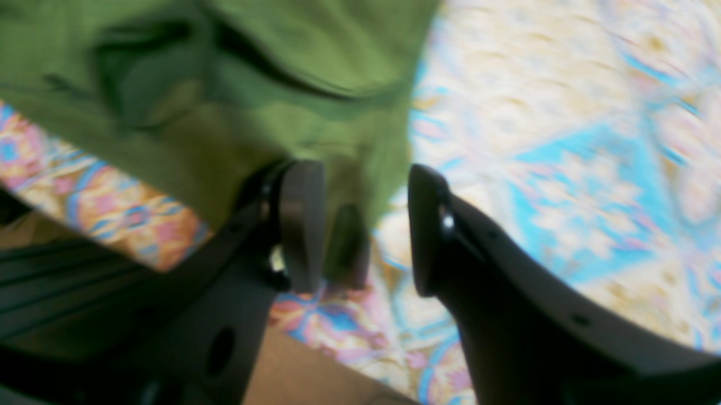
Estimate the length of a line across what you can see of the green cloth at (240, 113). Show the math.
Real size ≈ 23.7 cm
Opposite edges: (23, 113), (407, 113)
Size in pixels = 407 − 23 = 384 px
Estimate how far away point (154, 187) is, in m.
0.19
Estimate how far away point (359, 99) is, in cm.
18.1
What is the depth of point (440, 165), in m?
0.19
